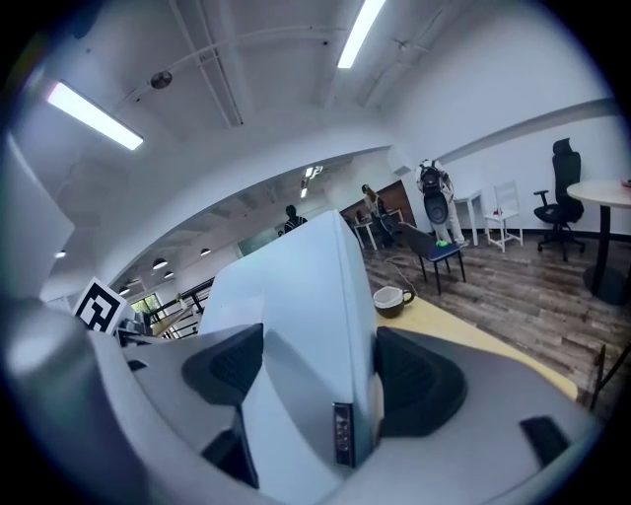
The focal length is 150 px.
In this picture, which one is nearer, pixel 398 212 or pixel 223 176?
pixel 223 176

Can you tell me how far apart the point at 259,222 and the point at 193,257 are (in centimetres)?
370.2

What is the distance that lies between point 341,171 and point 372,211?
3.096m

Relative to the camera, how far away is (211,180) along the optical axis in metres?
2.123

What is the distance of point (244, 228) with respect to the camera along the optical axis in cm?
594.7

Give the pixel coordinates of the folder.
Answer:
[305, 334]

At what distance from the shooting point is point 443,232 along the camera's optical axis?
83.63 inches

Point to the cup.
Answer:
[391,299]

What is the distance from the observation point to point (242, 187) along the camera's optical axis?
2.237m

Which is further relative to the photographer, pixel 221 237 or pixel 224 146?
pixel 221 237

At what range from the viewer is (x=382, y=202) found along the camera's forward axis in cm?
330.4

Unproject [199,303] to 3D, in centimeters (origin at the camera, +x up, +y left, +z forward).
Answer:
(-95.6, 224.9, 233.3)

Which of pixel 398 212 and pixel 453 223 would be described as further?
pixel 398 212

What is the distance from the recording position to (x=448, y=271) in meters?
1.567

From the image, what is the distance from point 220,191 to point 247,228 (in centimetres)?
402.0

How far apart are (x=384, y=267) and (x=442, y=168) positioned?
6.347 feet

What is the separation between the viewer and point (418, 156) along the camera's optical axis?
7.807 ft

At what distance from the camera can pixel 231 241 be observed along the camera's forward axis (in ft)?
19.425

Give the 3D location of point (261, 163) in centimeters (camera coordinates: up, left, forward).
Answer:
(156.5, 95.5, 225.2)
